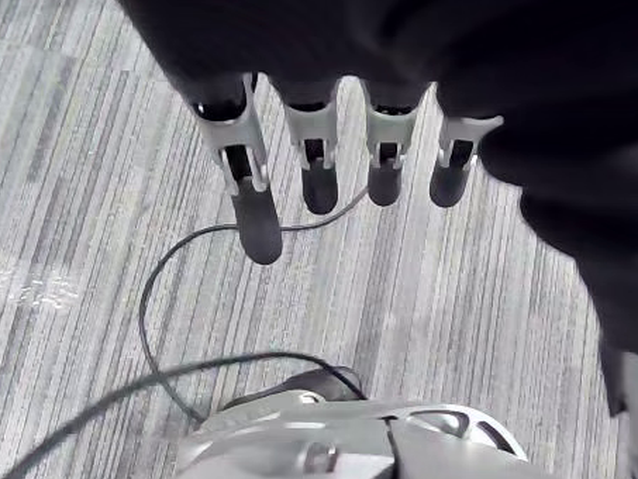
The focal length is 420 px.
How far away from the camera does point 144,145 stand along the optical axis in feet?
2.137

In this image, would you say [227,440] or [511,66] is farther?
[227,440]

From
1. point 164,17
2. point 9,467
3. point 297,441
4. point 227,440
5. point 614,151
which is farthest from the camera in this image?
point 9,467

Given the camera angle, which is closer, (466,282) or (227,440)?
(227,440)

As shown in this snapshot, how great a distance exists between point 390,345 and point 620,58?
0.632 meters

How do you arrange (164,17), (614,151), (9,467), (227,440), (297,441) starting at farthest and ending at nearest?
(9,467), (227,440), (297,441), (164,17), (614,151)

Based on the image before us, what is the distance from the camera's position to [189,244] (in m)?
0.647

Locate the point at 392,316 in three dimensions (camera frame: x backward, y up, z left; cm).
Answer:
(-65.5, -12.0, -11.4)

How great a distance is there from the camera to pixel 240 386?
24.67 inches

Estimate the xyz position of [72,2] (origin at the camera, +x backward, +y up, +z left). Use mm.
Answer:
(-669, 335, 345)

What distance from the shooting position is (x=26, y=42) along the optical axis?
2.185 feet

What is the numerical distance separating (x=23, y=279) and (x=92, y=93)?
10.69 inches

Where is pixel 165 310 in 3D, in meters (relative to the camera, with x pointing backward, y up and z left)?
(-0.637, -0.102, 0.215)

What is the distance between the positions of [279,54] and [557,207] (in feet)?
0.199

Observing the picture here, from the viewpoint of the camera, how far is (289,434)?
0.494 feet

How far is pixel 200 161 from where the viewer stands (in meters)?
0.654

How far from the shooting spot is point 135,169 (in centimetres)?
64.6

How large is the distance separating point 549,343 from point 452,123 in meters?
0.627

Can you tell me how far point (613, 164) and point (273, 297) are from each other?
1.997 ft

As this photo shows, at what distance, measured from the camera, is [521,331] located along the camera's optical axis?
2.174 ft

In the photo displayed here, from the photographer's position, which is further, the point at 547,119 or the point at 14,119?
the point at 14,119

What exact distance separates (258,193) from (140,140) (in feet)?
1.790

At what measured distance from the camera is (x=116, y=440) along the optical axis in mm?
606
